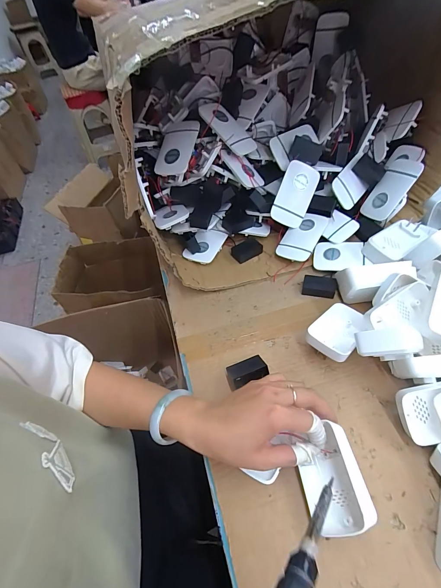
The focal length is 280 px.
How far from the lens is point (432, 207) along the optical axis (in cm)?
48.1

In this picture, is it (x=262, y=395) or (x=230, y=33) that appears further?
(x=230, y=33)

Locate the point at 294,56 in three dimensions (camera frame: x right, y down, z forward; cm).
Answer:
(13.5, -42.5, 55.4)

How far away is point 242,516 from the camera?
273mm

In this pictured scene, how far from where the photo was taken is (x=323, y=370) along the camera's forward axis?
1.205 ft

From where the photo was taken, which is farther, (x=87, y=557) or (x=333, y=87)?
(x=333, y=87)

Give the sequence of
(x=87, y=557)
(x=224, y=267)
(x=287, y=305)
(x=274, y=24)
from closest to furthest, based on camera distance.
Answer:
(x=87, y=557) < (x=287, y=305) < (x=224, y=267) < (x=274, y=24)

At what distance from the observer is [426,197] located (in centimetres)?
49.1

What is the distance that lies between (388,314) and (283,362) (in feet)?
0.469

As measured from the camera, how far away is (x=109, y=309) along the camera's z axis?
0.967 metres

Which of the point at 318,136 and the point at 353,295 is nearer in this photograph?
the point at 353,295

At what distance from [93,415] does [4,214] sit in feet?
6.987

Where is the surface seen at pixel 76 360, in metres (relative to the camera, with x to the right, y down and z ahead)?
(-0.179, 0.085, 0.351)

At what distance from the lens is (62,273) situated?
1.121m

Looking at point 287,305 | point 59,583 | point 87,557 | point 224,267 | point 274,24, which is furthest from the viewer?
point 274,24

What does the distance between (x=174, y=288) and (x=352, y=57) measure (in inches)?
23.26

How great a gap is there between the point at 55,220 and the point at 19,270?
0.388m

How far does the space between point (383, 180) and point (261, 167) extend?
8.10 inches

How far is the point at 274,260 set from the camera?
495mm

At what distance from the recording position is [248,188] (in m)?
0.469

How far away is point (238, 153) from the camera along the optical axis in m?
0.461

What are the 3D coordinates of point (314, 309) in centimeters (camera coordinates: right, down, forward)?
(14.5, 2.8, 43.2)

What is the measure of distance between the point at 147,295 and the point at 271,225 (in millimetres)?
562
